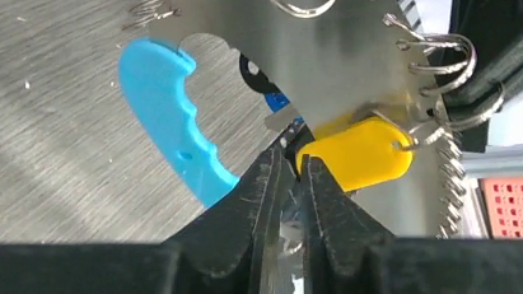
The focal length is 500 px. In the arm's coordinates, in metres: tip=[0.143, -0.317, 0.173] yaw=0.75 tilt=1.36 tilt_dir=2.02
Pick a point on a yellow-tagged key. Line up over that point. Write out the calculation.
Yellow-tagged key: pixel (356, 154)
Spot straight below the gripper: (15, 197)
Error right in the image ≈ 0.028 m
Error up in the image ≈ 0.007 m
Image right, in the arm's axes = (cos(yaw), sin(yaw)) = (cos(0.75), sin(0.75)) = (0.732, 0.682)
Image up, in the arm's axes = (-sin(yaw), cos(yaw)) = (-0.682, 0.732)
Move = error right × image right + error up × image up = 0.028 × (0.732, 0.682) + 0.007 × (-0.682, 0.732) = (0.016, 0.024) m
Goal = tip + move = (0.143, -0.317) + (0.016, 0.024) = (0.159, -0.293) m
Distance to move = √(0.016² + 0.024²) = 0.029 m
Already lined up (within 0.02 m)? 0.029 ≥ 0.02, so no
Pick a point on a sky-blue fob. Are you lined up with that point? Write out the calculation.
Sky-blue fob: pixel (171, 116)
Spot straight below the gripper: (15, 197)
Error right in the image ≈ -0.011 m (measured parallel to the ground, though from here the point appears right of the landing spot)
Error up in the image ≈ 0.017 m
Image right, in the arm's axes = (cos(yaw), sin(yaw)) = (cos(0.75), sin(0.75)) = (0.732, 0.682)
Image up, in the arm's axes = (-sin(yaw), cos(yaw)) = (-0.682, 0.732)
Move = error right × image right + error up × image up = -0.011 × (0.732, 0.682) + 0.017 × (-0.682, 0.732) = (-0.020, 0.005) m
Goal = tip + move = (0.143, -0.317) + (-0.020, 0.005) = (0.123, -0.312) m
Distance to move = √((-0.020)² + 0.005²) = 0.021 m
Lined up (within 0.02 m)? 0.021 ≥ 0.02, so no
